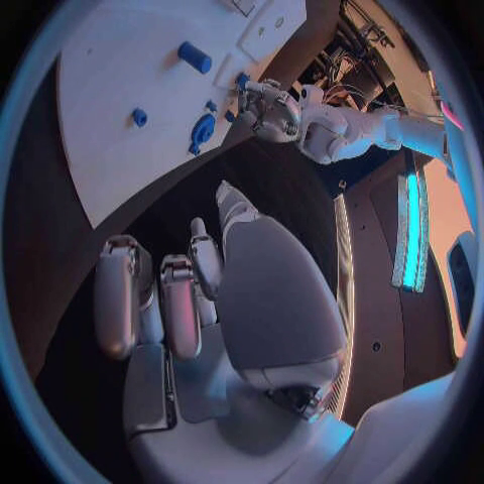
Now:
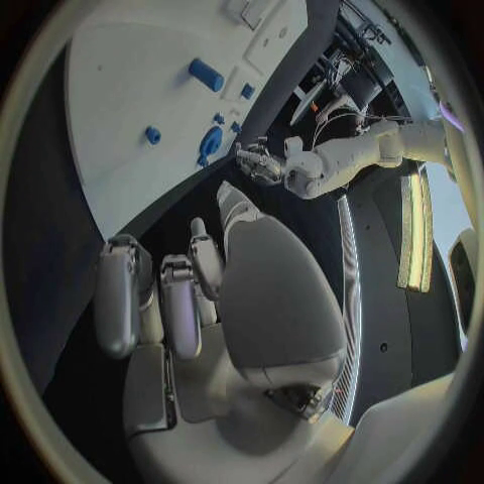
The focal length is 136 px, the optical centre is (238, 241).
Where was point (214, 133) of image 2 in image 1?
[206, 121]
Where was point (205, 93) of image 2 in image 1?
[194, 76]
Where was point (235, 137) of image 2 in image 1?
[229, 127]
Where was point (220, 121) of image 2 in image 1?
[212, 109]
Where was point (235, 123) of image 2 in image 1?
[229, 112]
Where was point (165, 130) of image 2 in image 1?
[154, 114]
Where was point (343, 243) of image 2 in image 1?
[338, 243]
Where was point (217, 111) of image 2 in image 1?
[209, 98]
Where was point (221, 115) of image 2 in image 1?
[213, 102]
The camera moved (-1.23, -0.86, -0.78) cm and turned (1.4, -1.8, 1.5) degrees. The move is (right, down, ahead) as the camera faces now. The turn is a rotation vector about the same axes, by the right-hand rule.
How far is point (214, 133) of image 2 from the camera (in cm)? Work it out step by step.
Match in image 1: (206, 121)
Lens distortion: too large to triangulate
Estimated depth ~ 23.5 cm
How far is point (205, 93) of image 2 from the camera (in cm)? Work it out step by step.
Match in image 1: (194, 76)
Lens distortion: too large to triangulate
Estimated depth ~ 14.1 cm
